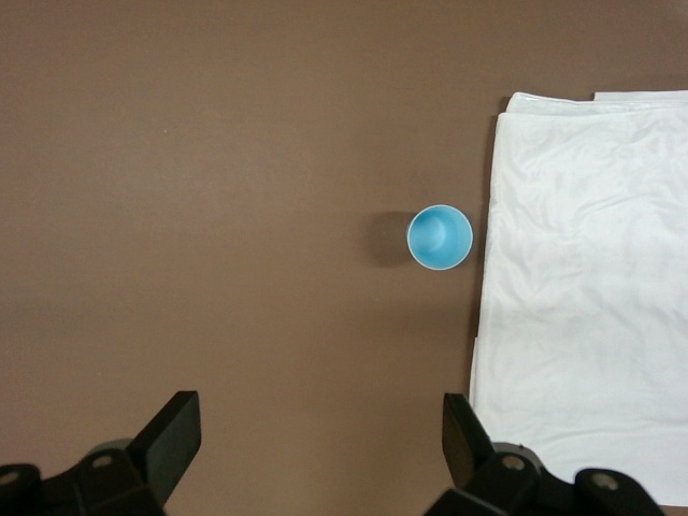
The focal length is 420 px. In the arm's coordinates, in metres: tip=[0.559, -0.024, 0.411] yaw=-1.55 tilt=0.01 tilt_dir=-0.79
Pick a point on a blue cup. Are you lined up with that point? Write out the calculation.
Blue cup: at (438, 233)
Where the gripper would land: (338, 283)
Gap right in the picture ≈ 0.134 m
Gap up in the picture ≈ 0.065 m
Picture right, in the arm's axes = (cos(yaw), sin(yaw)) = (cos(-1.55), sin(-1.55)) = (0.021, -1.000)
Picture up, in the arm's axes = (-sin(yaw), cos(yaw)) = (1.000, 0.021)
Move = gap right · picture right + gap up · picture up = 0.134 · (0.021, -1.000) + 0.065 · (1.000, 0.021) = (0.068, -0.133) m
Target = tip + move = (0.559, -0.024) + (0.068, -0.133) = (0.627, -0.157) m
Length of the move = √(0.068² + (-0.133)²) = 0.149 m
Lined up (within 0.02 m)? 0.149 ≥ 0.02, so no
